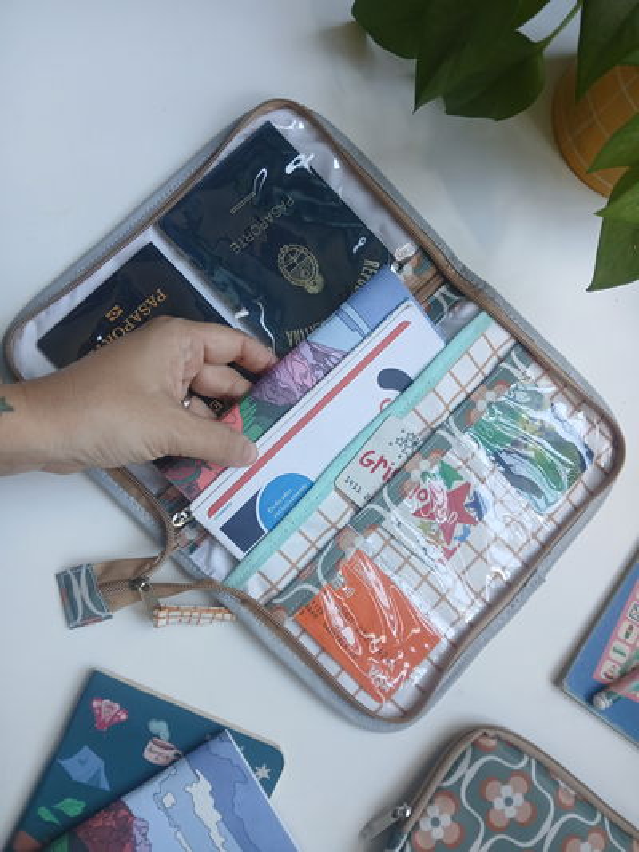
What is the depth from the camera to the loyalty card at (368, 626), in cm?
38.5
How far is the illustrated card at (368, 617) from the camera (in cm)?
38.5
